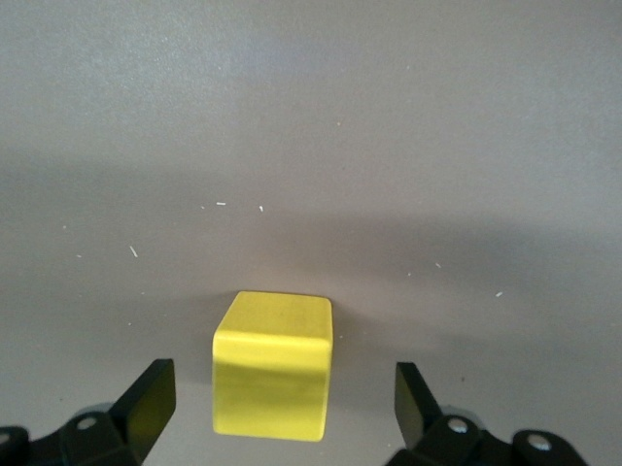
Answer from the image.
gripper opening for the yellow block: 4.8 centimetres
sensor-to-yellow block distance: 15.6 centimetres
